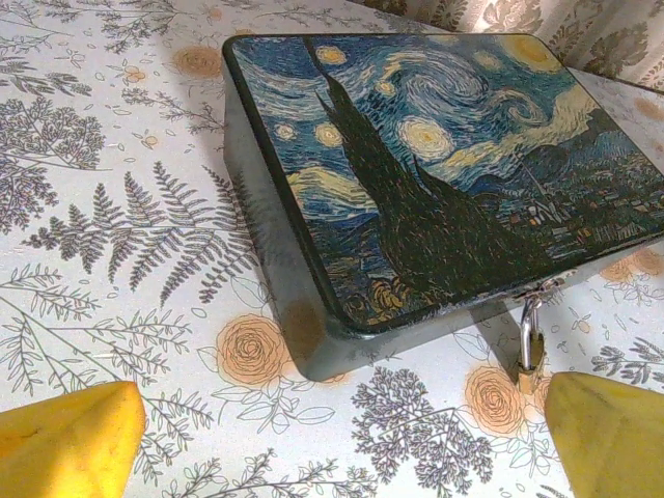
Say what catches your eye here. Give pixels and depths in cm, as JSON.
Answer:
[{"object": "Starry Night tin", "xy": [436, 156], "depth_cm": 20.9}, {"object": "floral table", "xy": [126, 208], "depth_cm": 24.5}]

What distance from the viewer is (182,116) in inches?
11.49

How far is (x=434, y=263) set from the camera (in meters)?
0.175

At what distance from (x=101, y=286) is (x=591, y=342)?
0.318 meters

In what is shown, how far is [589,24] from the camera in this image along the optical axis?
449mm

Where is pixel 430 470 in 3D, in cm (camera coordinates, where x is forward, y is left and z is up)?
(21.3, -5.0, -11.7)

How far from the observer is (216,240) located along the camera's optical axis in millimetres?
250

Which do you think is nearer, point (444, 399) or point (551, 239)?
point (551, 239)

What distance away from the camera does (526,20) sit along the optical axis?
44.9 cm

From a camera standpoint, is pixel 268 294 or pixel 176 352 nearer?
pixel 176 352

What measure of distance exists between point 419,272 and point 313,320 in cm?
4.9

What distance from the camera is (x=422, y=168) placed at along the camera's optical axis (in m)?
0.203

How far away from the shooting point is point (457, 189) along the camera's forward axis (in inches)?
7.91

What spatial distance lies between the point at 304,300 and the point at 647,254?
0.327 m

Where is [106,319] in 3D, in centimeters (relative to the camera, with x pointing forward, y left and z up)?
(21.1, 12.1, -3.7)

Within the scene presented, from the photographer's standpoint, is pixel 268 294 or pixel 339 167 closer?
pixel 339 167

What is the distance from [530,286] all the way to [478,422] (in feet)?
0.304

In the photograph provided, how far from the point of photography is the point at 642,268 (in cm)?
33.3
